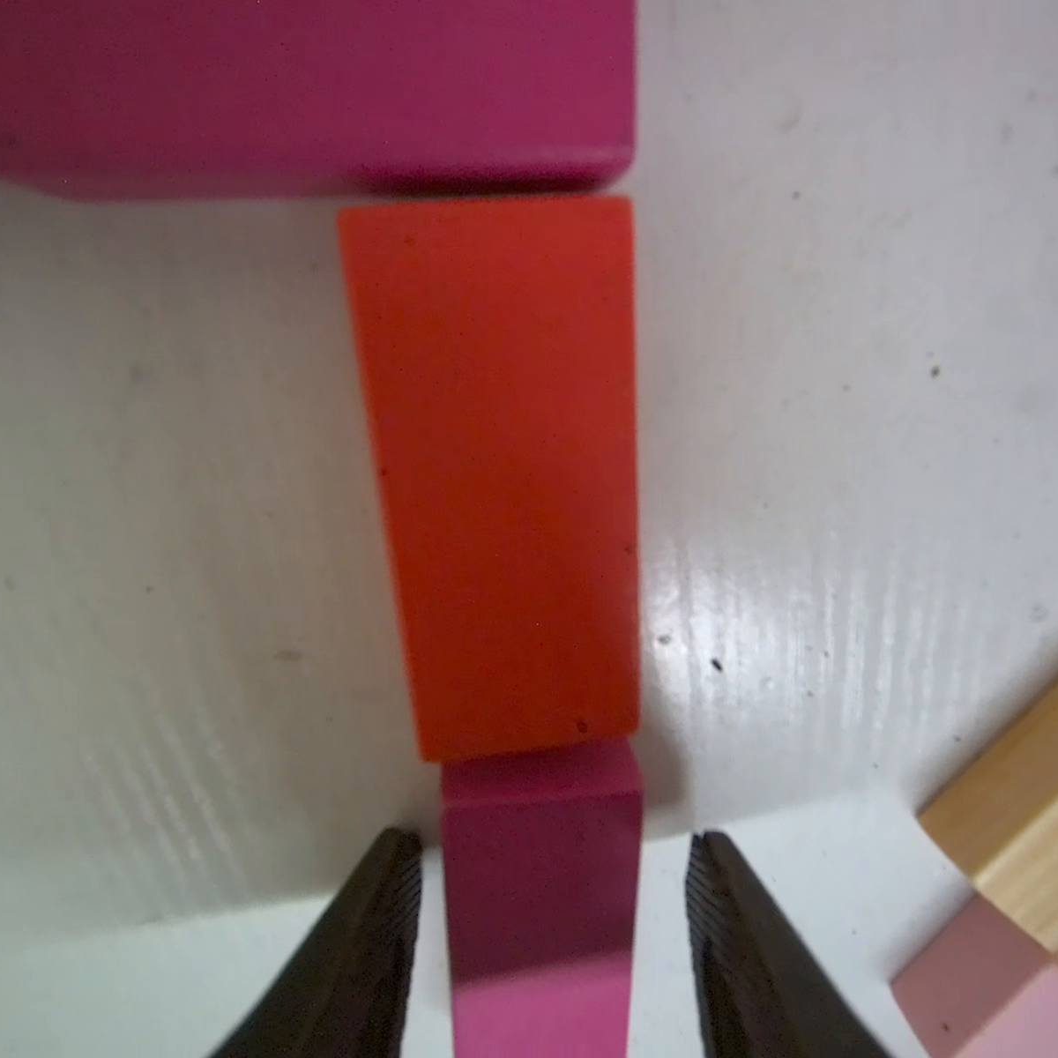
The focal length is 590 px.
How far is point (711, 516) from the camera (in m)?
0.085
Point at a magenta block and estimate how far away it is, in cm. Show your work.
Position in the image: (542, 880)
Edge pixels: (445, 899), (637, 899)
Span in the image = 637 - 445 = 192 px
Physical span: about 2.7 cm
Depth = focal length * physical span / span in the image = 590 * 2.7 / 192 = 8.3 cm
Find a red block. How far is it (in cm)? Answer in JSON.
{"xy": [500, 477], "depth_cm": 6.5}
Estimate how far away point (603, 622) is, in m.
0.072
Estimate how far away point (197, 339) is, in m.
0.070
